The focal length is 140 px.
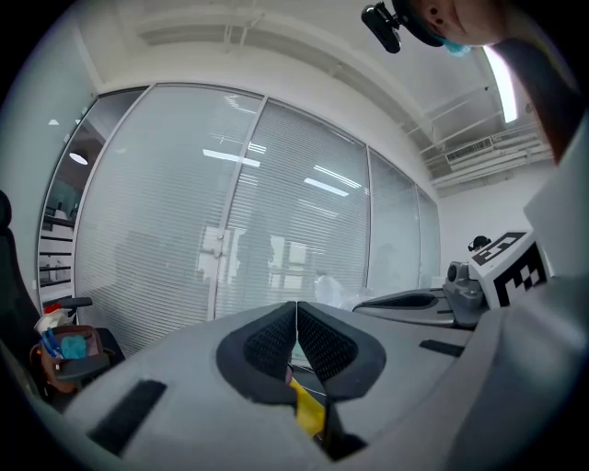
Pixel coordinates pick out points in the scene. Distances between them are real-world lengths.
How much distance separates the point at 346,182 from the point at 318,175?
0.267 meters

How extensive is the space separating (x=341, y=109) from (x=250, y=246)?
174.0cm

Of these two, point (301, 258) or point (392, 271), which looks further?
point (392, 271)

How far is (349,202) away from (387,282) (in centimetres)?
85.4

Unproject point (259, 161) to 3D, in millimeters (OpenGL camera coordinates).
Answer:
(-228, 467, -810)

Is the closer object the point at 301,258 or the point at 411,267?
the point at 301,258

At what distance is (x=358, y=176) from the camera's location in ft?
3.728

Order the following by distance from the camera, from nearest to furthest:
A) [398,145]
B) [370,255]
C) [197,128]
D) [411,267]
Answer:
1. [197,128]
2. [370,255]
3. [411,267]
4. [398,145]

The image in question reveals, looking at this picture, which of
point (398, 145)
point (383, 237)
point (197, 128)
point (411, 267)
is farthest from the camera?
point (398, 145)

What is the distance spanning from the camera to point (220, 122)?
2.379 ft

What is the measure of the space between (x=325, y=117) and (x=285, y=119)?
1.359ft

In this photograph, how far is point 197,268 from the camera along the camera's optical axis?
0.620 meters

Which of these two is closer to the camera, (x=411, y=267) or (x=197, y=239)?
(x=197, y=239)

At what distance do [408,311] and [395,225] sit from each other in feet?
4.969

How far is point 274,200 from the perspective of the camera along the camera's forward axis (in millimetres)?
824

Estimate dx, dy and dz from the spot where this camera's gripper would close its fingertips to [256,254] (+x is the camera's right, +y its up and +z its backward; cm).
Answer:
(-22.1, -5.7, -63.9)

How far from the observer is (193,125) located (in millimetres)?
652

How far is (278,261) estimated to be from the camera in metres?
0.792

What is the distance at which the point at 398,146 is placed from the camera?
5.220ft

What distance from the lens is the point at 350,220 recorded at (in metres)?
1.032

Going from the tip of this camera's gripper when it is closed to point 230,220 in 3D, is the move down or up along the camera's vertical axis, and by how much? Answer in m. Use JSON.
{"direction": "up", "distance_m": 0.131}

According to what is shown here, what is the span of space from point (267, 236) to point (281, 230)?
0.092 m

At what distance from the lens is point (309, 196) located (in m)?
0.918

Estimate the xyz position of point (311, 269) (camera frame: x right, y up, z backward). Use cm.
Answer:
(10.6, -22.7, -86.4)

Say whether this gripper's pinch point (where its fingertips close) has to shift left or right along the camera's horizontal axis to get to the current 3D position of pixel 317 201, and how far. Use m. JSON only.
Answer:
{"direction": "right", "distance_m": 0.145}

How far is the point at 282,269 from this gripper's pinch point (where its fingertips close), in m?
0.708

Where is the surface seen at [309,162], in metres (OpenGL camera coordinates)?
(0.110, 0.535, -0.954)
